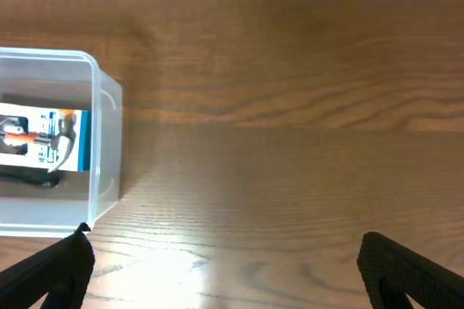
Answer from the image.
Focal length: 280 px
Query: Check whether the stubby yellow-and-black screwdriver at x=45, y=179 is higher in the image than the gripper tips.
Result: Yes.
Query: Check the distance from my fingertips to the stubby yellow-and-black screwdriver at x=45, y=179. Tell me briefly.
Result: It measures 34.7cm.
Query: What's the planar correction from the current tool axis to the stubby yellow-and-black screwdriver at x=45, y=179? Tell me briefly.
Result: Move 23.0cm to the left and 10.8cm down.
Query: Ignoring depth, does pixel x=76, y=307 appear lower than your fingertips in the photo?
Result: Yes.
